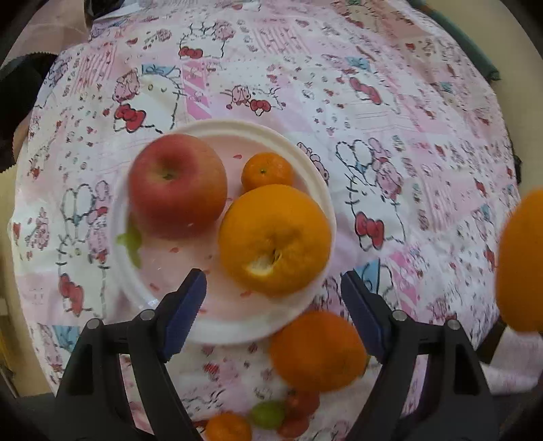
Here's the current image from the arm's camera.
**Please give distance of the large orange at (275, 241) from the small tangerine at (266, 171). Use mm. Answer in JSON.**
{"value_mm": 71}

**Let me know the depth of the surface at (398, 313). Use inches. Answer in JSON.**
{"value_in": 2.8}

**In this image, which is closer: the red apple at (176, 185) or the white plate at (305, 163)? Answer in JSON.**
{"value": "red apple"}

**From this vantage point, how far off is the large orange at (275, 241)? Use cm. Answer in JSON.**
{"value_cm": 12.4}

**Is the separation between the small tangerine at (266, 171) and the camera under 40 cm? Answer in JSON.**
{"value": true}

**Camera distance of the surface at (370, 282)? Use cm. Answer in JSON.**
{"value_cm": 19.7}

